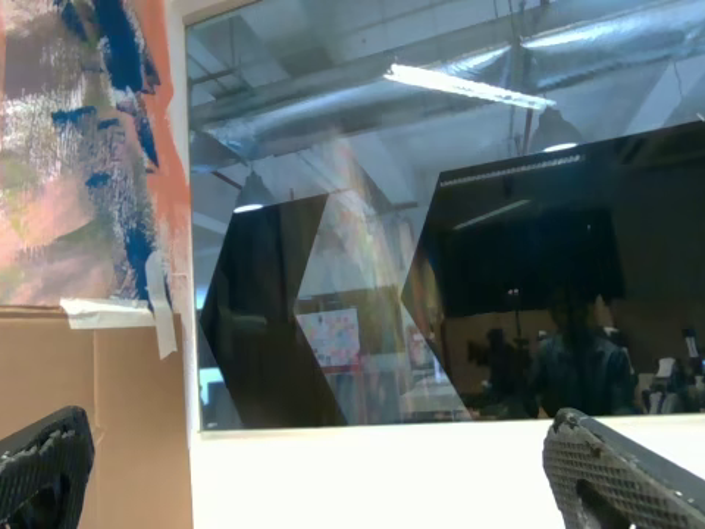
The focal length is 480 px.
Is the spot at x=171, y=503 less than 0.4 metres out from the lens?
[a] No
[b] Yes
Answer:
a
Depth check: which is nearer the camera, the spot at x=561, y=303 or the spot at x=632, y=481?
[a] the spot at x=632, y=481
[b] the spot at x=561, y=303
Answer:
a
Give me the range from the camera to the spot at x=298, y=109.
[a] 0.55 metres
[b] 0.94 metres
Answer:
b
